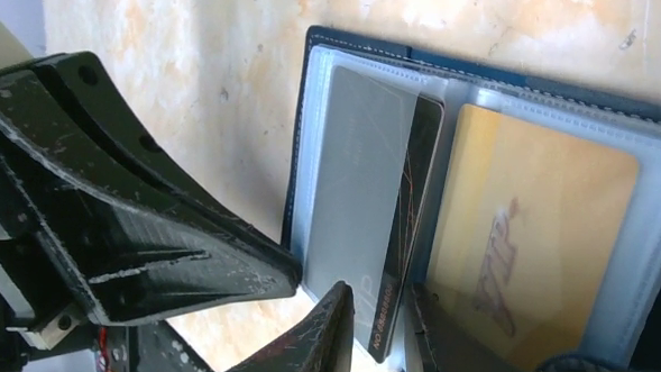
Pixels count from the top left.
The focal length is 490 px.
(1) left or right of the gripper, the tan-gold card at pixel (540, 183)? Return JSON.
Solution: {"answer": "right"}
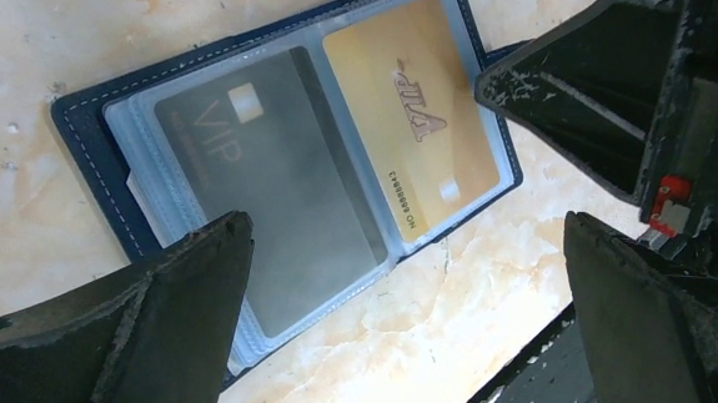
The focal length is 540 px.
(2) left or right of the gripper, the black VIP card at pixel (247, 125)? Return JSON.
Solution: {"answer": "left"}
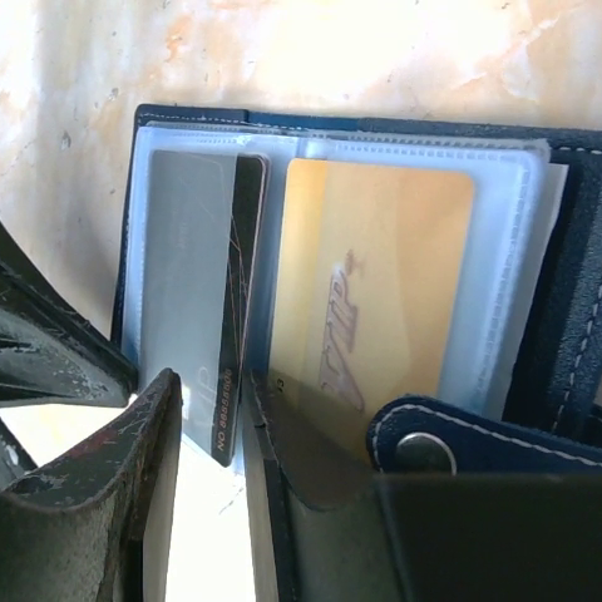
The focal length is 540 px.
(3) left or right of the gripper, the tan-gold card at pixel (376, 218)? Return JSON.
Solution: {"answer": "right"}
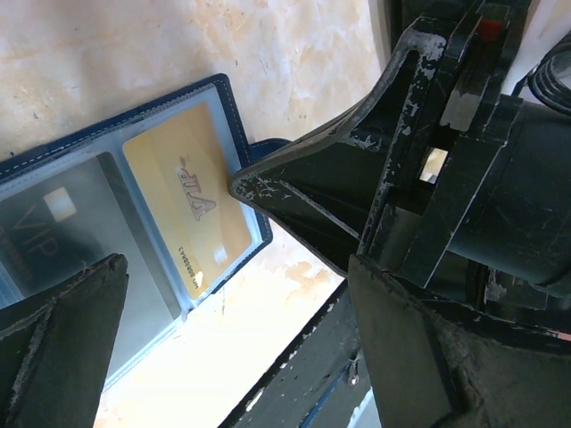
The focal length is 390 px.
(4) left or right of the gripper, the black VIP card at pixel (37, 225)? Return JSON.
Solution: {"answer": "left"}
